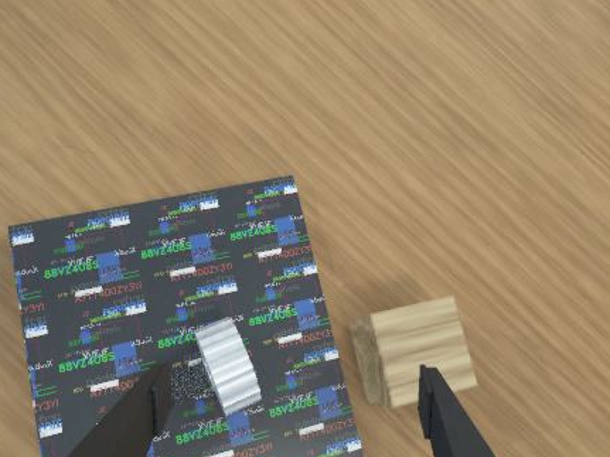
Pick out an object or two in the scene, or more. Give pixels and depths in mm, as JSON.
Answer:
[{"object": "bolt", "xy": [220, 369], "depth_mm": 320}, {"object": "cube", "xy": [408, 345], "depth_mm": 345}, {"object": "book", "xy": [147, 311], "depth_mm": 365}]

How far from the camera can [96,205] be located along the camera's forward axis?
384 millimetres

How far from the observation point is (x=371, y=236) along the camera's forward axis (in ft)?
1.346

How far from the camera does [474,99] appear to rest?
449 mm

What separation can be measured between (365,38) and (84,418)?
0.305 metres

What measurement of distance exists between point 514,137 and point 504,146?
0.011 meters

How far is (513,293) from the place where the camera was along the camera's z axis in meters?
0.419

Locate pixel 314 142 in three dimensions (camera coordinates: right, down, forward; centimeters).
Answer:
(0.7, -5.8, 41.9)

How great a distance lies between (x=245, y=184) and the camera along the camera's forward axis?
393 millimetres

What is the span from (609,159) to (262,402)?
0.309m

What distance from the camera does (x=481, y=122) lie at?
1.463 feet

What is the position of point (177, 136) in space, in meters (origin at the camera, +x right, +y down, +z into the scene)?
(-0.081, -0.059, 0.403)

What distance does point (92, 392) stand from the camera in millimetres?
350

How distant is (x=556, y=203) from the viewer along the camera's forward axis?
0.441m

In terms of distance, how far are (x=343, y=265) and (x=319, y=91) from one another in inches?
4.81
